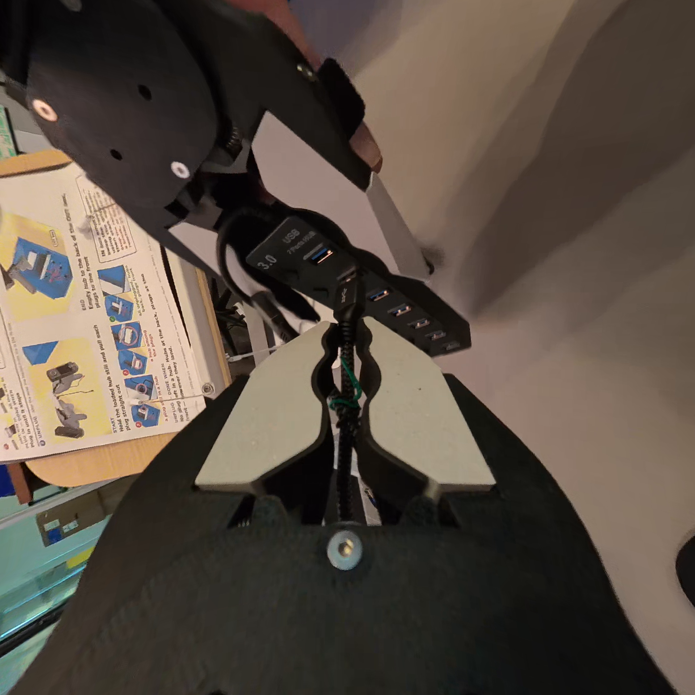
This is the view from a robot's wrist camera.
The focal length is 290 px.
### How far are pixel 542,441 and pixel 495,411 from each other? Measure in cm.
~4.4 centimeters

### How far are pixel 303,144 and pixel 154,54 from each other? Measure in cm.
~4.4 centimeters

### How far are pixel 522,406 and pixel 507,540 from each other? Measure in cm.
~24.6 centimeters

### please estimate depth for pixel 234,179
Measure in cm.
~14.1 centimeters

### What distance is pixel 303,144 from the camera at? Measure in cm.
~9.9 centimeters

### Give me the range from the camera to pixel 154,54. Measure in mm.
~81 millimeters

